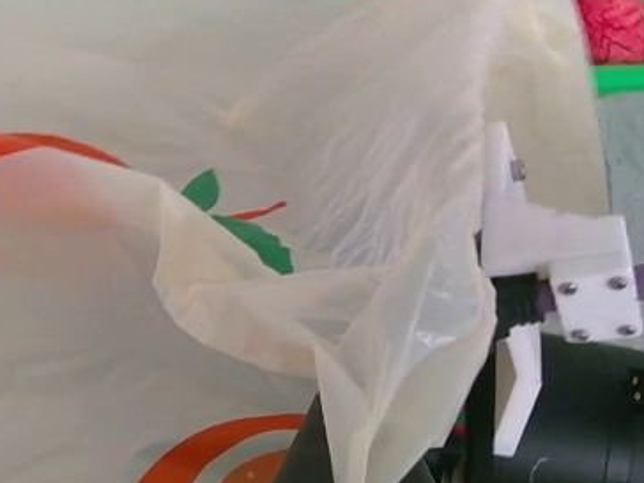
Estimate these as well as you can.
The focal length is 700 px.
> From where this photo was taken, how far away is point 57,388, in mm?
~243 mm
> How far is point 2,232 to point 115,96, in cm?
~6.9 cm
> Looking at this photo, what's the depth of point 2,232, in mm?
~256 mm
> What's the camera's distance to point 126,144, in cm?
~27.6 cm
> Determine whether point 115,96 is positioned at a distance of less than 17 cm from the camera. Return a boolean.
false
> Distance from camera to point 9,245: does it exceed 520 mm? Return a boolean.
false
